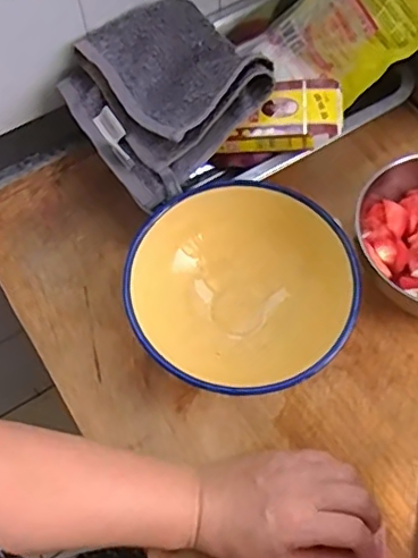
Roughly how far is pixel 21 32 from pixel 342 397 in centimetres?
41.6

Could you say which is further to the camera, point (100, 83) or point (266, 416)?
point (100, 83)

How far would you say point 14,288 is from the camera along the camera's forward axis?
568mm

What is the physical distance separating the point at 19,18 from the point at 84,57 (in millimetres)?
64

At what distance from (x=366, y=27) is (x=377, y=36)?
15 millimetres

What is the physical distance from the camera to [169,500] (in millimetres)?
429

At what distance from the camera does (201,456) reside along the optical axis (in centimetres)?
49.7

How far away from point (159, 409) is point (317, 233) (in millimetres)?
195

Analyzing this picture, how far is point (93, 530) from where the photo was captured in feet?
1.320

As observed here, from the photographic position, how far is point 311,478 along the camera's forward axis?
442mm

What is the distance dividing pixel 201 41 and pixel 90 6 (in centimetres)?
10.6

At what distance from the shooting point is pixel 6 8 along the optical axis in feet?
1.693

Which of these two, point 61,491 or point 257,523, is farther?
point 257,523

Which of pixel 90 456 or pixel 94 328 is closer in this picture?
pixel 90 456

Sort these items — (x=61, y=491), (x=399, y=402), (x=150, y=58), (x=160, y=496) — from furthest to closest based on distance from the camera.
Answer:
1. (x=150, y=58)
2. (x=399, y=402)
3. (x=160, y=496)
4. (x=61, y=491)

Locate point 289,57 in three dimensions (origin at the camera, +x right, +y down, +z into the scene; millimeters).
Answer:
(79, -220, 616)

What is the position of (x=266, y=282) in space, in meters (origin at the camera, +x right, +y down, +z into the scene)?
(0.048, 0.003, 0.531)

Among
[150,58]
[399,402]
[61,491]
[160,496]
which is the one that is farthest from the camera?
[150,58]

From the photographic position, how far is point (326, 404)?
1.684 feet

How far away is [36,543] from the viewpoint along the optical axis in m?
0.380

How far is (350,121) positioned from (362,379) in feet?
0.782

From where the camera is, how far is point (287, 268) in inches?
20.93

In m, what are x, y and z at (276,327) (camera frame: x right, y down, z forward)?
(0.056, 0.039, 0.523)
